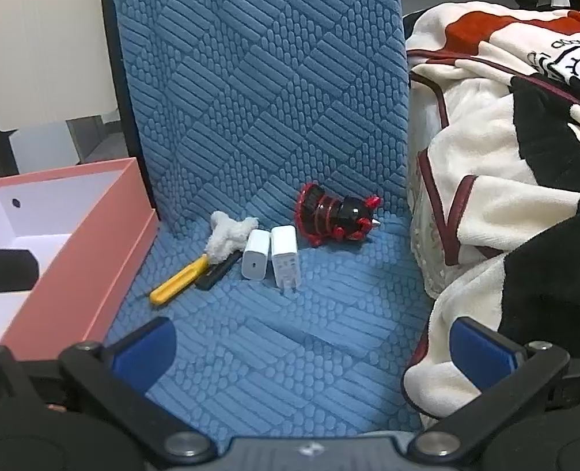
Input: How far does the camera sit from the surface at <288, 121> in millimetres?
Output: around 529 mm
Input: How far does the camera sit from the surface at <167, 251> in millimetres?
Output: around 560 mm
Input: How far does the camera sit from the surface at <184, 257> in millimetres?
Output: around 545 mm
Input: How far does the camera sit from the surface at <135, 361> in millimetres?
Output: around 101 mm
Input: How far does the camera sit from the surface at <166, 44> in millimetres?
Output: around 498 mm
